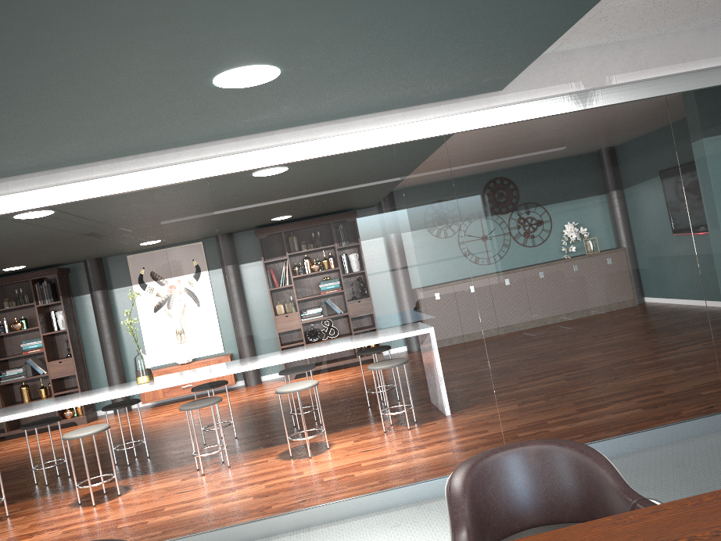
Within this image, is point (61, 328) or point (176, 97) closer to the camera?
point (176, 97)

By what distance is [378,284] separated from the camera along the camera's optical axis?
3662mm

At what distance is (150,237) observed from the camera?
7672 mm

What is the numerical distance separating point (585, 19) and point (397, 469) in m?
2.41

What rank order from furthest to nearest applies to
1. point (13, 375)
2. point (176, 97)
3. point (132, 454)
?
point (13, 375), point (132, 454), point (176, 97)

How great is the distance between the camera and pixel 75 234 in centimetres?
616

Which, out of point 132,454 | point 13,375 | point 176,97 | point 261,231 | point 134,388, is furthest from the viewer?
point 13,375

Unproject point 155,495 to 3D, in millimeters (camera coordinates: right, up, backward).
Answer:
(-1414, -1549, -4795)

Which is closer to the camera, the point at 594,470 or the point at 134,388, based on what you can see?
the point at 594,470

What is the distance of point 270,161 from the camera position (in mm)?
3598

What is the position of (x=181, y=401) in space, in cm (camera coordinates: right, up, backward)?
(-232, -169, -900)

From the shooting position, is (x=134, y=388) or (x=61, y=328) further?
(x=61, y=328)

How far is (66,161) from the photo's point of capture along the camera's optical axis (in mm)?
3288

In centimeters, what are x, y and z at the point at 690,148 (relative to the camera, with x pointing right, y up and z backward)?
(183, 68, -383)

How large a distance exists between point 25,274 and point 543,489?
8315mm

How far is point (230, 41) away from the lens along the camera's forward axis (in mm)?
2123

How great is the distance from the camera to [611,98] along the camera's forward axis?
3.77 metres

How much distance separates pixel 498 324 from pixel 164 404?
6394 millimetres

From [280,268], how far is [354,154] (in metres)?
0.72

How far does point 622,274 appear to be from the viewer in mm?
3784

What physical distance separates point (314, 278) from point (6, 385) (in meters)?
6.87

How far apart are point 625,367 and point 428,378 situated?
1.09 metres

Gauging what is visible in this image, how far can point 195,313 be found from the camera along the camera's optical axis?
3.58m
